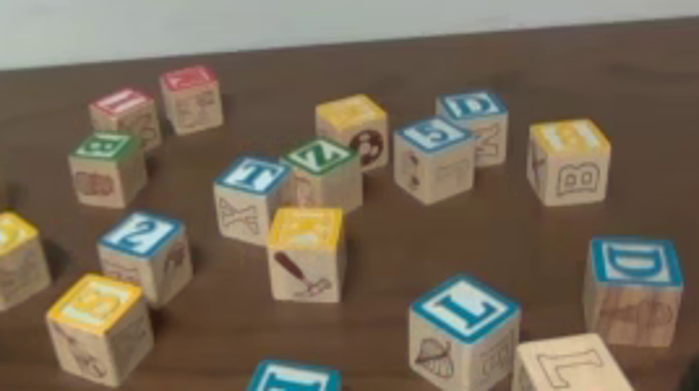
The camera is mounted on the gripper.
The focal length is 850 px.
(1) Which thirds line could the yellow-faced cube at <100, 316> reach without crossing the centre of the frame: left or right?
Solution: left
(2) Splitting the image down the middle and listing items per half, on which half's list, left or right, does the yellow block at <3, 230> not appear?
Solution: right
